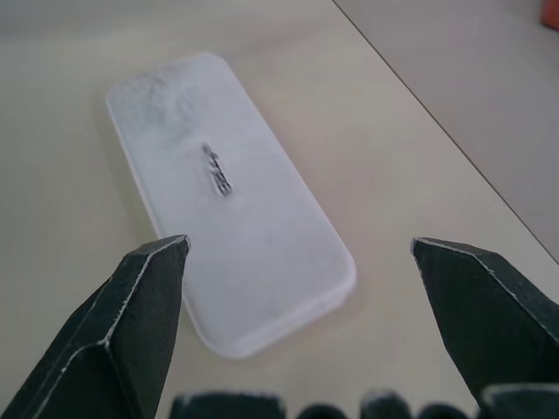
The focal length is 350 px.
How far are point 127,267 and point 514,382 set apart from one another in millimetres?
77

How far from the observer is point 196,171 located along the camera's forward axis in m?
0.226

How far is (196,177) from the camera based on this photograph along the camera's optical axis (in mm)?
224

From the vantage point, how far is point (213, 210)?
8.37 inches

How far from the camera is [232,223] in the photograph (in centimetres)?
20.9

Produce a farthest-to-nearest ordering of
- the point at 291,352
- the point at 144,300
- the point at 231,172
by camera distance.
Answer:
1. the point at 231,172
2. the point at 291,352
3. the point at 144,300

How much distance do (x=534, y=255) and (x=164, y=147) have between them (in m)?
0.248

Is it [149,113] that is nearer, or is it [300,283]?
[300,283]

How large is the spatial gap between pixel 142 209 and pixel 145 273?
154mm

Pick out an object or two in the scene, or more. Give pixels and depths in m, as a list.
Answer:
- case [231,201]: 0.215 m

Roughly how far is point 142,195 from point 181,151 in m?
0.039

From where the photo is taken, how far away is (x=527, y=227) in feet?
0.733

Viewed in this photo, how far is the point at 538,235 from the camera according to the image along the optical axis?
0.725 feet

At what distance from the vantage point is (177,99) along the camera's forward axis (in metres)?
0.255

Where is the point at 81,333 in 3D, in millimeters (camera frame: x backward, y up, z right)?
(-58, -21, -33)

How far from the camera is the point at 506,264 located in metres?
0.071

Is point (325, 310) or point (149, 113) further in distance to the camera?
point (149, 113)

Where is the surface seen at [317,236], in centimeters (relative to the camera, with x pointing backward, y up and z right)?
(-20.5, -1.6, 2.4)
